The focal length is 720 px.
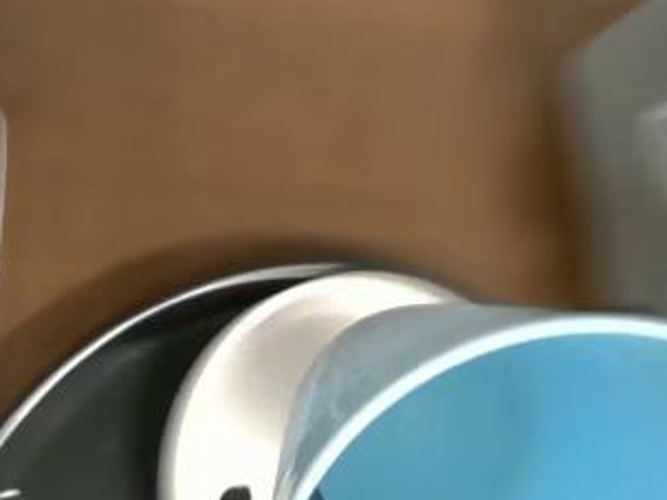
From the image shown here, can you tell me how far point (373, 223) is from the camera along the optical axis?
1.257ft

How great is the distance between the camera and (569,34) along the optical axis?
1.539 feet

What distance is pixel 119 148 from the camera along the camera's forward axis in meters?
0.35

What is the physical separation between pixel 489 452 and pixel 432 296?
0.644 feet

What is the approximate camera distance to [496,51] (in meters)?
0.45

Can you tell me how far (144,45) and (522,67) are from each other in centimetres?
22.8

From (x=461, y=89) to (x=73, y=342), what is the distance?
26.1cm

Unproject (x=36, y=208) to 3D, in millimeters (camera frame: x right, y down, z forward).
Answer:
(-139, -20, 325)

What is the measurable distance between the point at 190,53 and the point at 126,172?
0.08 m

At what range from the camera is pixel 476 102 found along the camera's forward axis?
0.43 meters

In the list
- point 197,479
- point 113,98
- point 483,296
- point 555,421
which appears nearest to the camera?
point 555,421

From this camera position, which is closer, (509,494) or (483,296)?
(509,494)

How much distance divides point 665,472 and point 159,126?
0.936ft

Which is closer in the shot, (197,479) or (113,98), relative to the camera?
(197,479)

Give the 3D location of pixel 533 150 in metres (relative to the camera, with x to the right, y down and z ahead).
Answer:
(0.117, -0.058, 0.434)

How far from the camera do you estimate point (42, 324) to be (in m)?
0.31

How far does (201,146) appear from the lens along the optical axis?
0.36 m

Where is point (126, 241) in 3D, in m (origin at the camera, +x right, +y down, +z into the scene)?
(-0.099, -0.004, 0.335)

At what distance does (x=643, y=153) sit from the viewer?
1.344 ft

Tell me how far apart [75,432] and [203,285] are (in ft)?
0.28

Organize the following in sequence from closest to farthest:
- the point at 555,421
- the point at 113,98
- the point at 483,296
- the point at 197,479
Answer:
the point at 555,421
the point at 197,479
the point at 113,98
the point at 483,296

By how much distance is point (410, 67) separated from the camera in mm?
420

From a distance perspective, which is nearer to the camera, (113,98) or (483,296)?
(113,98)
